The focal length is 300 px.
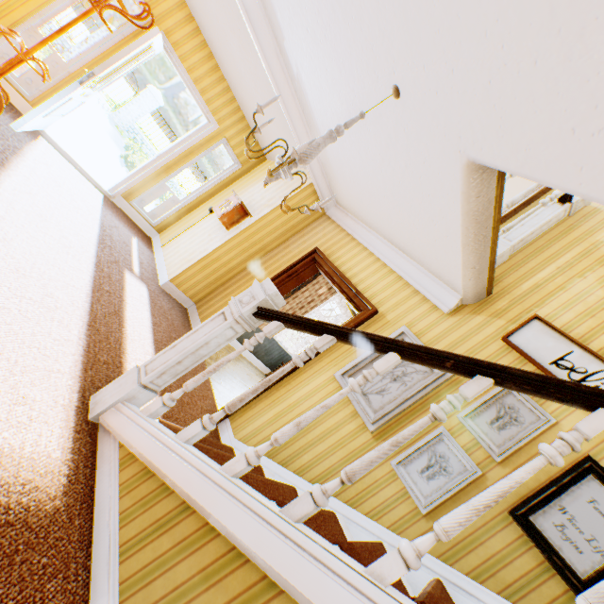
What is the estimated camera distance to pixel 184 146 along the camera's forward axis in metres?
5.29

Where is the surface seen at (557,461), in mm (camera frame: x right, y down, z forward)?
(941, 590, 1113)

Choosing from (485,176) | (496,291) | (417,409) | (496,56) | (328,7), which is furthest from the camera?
(496,291)

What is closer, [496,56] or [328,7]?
[496,56]

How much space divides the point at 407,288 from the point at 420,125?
77.7 inches

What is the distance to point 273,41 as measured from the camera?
351cm

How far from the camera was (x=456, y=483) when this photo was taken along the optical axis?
248 cm

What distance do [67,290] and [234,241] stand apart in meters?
2.58

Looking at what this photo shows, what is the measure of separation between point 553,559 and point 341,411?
6.05ft

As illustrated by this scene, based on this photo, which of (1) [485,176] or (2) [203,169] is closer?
(1) [485,176]

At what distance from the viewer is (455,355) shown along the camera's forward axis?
144 cm

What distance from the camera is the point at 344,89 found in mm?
2865

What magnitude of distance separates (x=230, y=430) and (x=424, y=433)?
2176 millimetres

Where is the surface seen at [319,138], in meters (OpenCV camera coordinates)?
(0.13, -1.22, 2.25)

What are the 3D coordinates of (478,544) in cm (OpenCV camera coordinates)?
(132, 181, 226)

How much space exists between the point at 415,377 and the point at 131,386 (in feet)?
8.48

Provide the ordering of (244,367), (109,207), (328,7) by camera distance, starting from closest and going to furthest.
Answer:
(328,7)
(109,207)
(244,367)

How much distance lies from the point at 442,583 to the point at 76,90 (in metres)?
5.94

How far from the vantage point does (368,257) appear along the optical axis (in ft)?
14.4

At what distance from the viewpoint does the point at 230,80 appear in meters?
4.93

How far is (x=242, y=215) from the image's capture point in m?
5.00

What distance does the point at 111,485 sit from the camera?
1.84 meters

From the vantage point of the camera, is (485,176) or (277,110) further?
(277,110)
